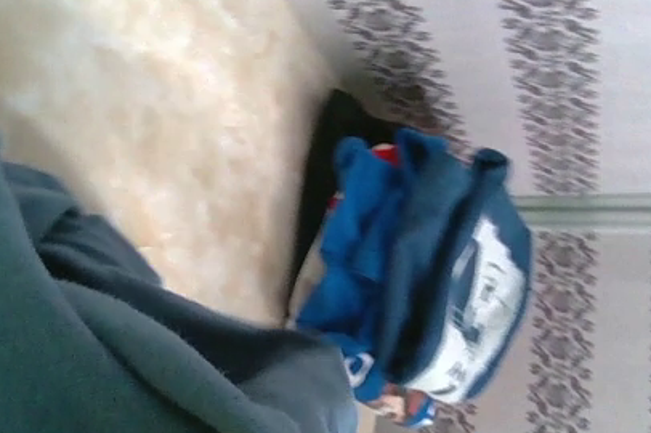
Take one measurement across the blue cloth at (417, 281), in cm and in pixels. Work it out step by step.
Physical size ≈ 17.8 cm
Edges: (393, 383), (449, 154)
Apparent size = √((449 - 393)² + (383 - 154)²) = 236 px
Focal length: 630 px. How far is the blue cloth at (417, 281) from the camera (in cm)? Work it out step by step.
Distance = focal length × physical size / apparent size = 630 × 17.8 / 236 = 47.5 cm
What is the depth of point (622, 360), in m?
0.753
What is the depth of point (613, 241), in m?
0.799
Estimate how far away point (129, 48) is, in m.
0.362
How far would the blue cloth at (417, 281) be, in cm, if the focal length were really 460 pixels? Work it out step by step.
Distance = focal length × physical size / apparent size = 460 × 17.8 / 236 = 34.7 cm
